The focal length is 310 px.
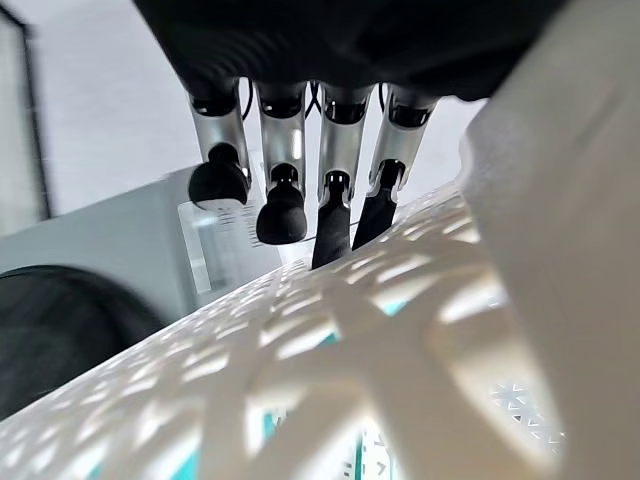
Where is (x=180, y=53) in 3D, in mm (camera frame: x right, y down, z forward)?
(-33, -46, 70)

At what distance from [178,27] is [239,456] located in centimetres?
13.5

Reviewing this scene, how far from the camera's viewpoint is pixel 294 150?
13.2 centimetres

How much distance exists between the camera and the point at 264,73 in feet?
0.243

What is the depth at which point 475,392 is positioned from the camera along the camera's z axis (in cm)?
9.2

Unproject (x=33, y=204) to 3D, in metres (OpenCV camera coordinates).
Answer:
(-0.859, -0.158, 0.906)

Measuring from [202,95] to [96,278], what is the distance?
1.193ft

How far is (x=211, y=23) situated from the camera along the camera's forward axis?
0.061 meters

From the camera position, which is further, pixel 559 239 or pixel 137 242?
pixel 137 242

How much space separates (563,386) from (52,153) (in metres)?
1.285

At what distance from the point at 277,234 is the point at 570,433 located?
11.8 cm

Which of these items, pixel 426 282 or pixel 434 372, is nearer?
pixel 434 372

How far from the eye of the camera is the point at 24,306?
342 millimetres

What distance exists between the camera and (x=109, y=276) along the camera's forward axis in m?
0.373

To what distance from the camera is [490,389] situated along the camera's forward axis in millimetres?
92

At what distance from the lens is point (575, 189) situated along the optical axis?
0.269 ft

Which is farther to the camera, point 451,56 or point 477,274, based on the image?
point 477,274

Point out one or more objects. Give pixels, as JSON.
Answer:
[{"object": "mesh wall", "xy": [330, 349]}]
